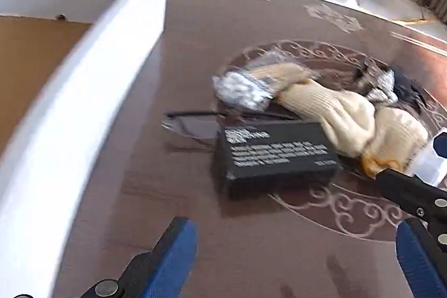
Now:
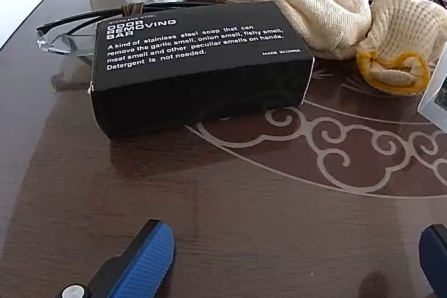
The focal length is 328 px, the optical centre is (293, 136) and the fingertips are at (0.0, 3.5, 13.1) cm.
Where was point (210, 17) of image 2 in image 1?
[284, 130]
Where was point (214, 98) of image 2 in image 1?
[287, 183]
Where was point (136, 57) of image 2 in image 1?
[250, 158]
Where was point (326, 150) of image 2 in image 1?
[341, 213]
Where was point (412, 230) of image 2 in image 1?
[382, 259]
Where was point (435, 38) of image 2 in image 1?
[410, 149]
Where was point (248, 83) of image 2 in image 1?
[304, 175]
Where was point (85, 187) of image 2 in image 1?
[212, 224]
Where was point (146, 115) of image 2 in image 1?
[251, 189]
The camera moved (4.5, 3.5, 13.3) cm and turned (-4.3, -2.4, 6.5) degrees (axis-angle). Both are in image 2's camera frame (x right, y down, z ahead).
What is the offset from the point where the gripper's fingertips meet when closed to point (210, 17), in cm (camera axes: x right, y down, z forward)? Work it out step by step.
In image 1: (284, 130)
Lens distortion: too large to triangulate
Depth by eye ≈ 15.1 cm
Right of the camera ≈ -4.1 cm
Down from the camera ≈ -5.9 cm
Offset = (right, down, depth) - fingertips = (-4.1, -5.9, 15.1) - (0.0, 3.5, 13.1) = (-4.1, -9.4, 2.0) cm
If I closed now, would that point be between the fingertips? no
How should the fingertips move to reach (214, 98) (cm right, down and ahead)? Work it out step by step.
In image 1: (287, 183)
Lens distortion: small
Without the rotation = (287, 183) rotated by (4.3, 2.4, -6.5) degrees = (305, 158)
Shift in x = 305 - 214 = 91 px
Pixels from centre = 305 - 293 = 12 px
Depth = (focal length * move right - pixels from centre * move ahead) / shift = (328 * 4.5 - 12 * 13.3) / 91 = (1476 - 159.6) / 91 = 1316.4 / 91 = 14.5 cm
Right of the camera = (x - centre x) * depth / focal length = (214 - 293) * 14.5 / 328 = -3.5 cm
Down from the camera = (y - centre y) * depth / focal length = (98 - 136) * 14.5 / 328 = -1.7 cm
Offset = (right, down, depth) - fingertips = (-3.5, -1.7, 14.5) - (0.0, 3.5, 13.1) = (-3.5, -5.2, 1.4) cm
If I closed now, would that point be between the fingertips? no
